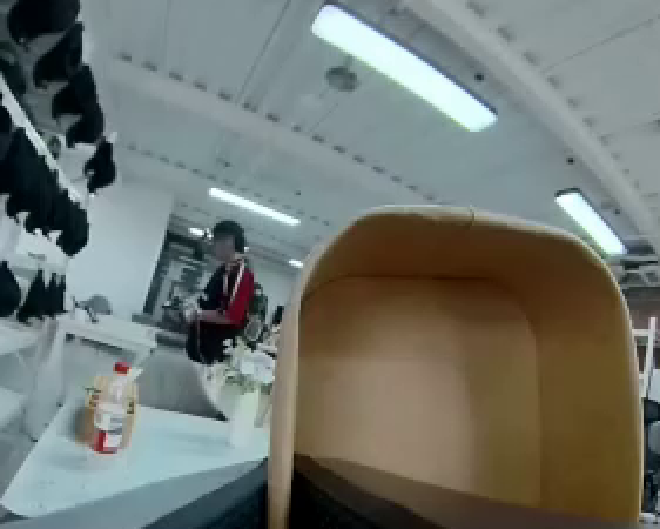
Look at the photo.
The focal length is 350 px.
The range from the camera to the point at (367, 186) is 142.6 in.
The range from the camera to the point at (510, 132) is 101.5 in.
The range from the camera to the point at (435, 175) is 137.0 in.
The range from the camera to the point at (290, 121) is 121.6 in.
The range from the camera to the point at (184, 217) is 201.9 in.
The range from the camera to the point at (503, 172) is 123.0 in.
